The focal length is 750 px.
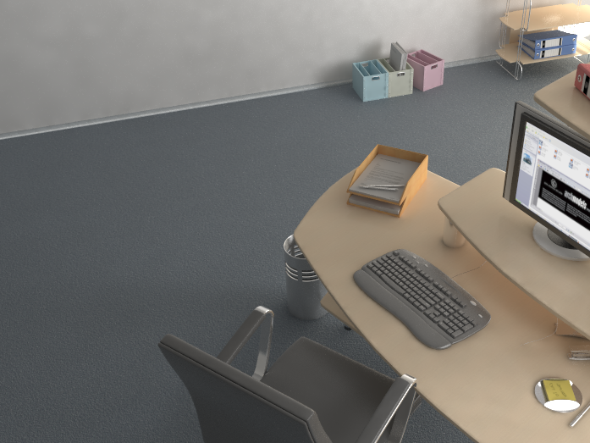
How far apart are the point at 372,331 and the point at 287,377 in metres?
0.34

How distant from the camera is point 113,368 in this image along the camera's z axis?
3.36 m

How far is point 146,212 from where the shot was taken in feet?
14.2

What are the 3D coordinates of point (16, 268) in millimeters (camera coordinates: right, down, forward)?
(-1488, 249, 3977)

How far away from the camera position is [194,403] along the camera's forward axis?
2259 mm

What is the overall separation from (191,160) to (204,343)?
1649 mm

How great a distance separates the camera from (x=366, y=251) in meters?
2.78

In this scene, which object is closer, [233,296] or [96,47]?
[233,296]

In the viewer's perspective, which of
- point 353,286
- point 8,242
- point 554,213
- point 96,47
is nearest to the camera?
point 554,213

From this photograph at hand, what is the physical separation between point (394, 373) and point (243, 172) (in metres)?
1.83

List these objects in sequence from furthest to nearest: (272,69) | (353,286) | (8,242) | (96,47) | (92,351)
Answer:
(272,69)
(96,47)
(8,242)
(92,351)
(353,286)

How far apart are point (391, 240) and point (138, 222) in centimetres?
191

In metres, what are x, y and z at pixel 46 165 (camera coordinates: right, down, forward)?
(-1.62, -0.36, 4.82)

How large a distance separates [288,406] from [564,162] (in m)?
1.17

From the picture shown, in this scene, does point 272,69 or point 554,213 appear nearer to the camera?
point 554,213

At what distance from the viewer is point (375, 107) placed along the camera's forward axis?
5.25 m

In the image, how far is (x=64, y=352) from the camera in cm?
346

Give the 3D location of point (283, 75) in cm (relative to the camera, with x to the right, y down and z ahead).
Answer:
(-8, -106, 543)

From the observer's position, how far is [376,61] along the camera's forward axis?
542 centimetres

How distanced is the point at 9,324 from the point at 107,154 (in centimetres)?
159

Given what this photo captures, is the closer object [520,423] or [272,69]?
[520,423]

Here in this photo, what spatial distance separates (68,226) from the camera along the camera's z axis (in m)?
4.26

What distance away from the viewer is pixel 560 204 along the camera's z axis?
241cm
